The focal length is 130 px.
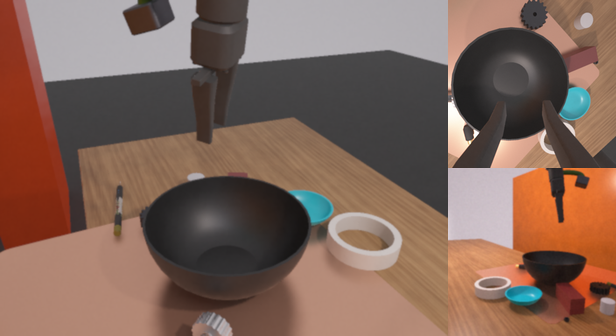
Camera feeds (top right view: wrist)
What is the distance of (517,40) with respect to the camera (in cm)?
23.8

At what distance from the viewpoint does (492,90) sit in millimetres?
282

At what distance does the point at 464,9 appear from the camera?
23.8 centimetres

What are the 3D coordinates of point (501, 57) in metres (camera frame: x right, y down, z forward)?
(-0.063, -0.055, 0.268)

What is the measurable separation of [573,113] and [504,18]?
278 millimetres

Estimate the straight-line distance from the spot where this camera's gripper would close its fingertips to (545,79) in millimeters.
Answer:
180

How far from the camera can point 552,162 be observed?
1.256ft

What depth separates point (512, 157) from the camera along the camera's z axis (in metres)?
0.346

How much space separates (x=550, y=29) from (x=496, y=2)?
12.2 cm

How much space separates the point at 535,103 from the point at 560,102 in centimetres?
6.3

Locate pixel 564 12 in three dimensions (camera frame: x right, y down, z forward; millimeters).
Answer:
(69, -153, 283)

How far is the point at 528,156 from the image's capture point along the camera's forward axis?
35.8 cm

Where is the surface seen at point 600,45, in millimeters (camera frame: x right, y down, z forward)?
(164, -93, 321)

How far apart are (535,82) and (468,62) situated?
145 mm

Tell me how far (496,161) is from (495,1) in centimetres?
37.6

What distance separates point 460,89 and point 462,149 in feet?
0.597

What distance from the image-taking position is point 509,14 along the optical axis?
0.848ft

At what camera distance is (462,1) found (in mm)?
235

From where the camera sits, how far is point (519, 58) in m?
0.278
